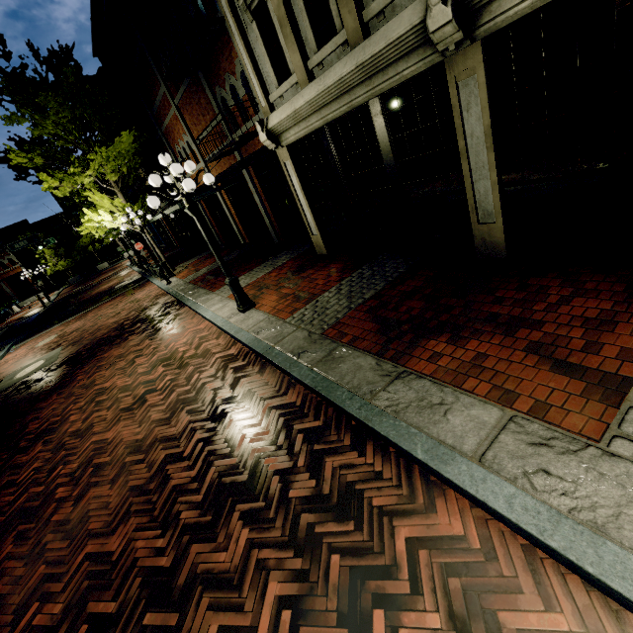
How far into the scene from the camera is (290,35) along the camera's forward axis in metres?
6.01

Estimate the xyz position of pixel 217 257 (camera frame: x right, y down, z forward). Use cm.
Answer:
(-227, -134, 722)

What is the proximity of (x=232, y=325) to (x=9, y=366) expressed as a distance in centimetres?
1292

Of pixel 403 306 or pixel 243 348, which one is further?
pixel 243 348

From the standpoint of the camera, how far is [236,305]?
25.8 ft

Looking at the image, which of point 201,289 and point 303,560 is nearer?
point 303,560

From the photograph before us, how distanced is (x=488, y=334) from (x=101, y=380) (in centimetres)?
860

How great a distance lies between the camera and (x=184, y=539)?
10.5 feet

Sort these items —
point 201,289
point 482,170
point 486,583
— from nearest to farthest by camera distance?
point 486,583 < point 482,170 < point 201,289

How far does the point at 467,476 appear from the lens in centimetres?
253

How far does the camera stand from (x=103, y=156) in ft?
44.9

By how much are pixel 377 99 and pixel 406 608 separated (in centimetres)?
666

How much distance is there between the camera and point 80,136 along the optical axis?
13.3 metres

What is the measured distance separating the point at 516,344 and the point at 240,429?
3.58 m

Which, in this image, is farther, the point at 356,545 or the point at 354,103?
the point at 354,103

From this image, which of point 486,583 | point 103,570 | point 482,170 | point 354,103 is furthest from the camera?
point 354,103

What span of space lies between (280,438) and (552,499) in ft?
8.80

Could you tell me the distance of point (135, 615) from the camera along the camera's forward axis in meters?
2.74

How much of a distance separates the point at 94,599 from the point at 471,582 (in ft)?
11.1

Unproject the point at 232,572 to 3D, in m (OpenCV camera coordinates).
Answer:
(-0.72, 2.21, 2.74)

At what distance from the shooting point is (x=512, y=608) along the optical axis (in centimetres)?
193

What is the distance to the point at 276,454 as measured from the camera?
3.69 meters

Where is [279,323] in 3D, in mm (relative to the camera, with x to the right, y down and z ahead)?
(-749, 150, 6395)
